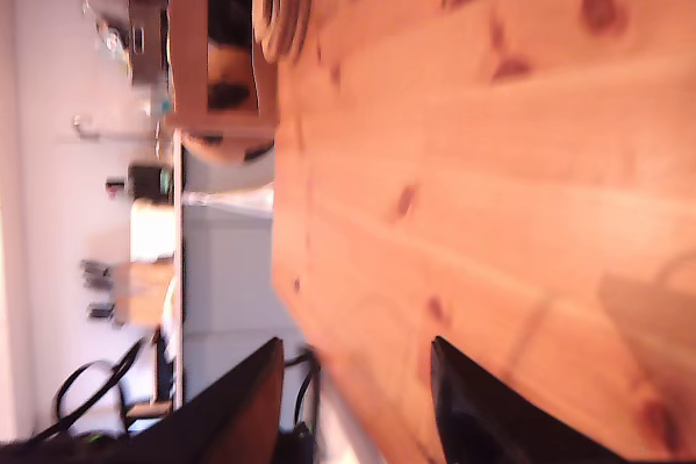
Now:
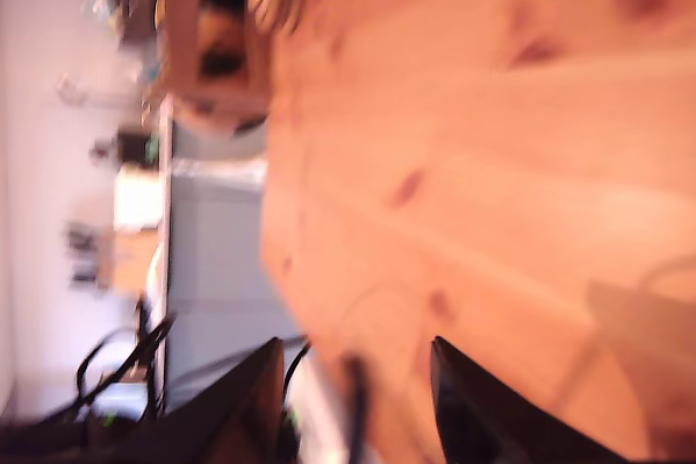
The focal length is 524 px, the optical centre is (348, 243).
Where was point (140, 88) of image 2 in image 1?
[153, 121]
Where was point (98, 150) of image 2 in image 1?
[111, 186]
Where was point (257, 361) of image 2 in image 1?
on the gripper
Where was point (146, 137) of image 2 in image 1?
[160, 168]
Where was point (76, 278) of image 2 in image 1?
[93, 315]
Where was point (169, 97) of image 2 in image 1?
[177, 131]
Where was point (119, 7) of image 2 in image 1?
[128, 47]
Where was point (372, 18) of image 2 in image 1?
[368, 44]
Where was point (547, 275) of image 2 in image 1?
[533, 271]
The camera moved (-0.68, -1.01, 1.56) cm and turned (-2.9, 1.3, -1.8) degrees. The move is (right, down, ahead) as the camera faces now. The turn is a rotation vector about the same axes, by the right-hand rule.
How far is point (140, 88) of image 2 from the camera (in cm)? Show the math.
Same point in image 1: (153, 121)
Lens distortion: small
With the camera's turn undone = (153, 121) rotated by (2.9, -1.3, 1.8) degrees = (141, 85)
Parallax in y = 85 - 88 = -3 px, too small to triangulate
Depth ≈ 211.9 cm
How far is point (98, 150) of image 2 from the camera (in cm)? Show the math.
Same point in image 1: (111, 186)
Lens distortion: small
With the camera's turn undone = (111, 186) rotated by (2.9, -1.3, 1.8) degrees = (97, 150)
Parallax in x = 97 - 98 = -1 px, too small to triangulate
Depth ≈ 214.2 cm
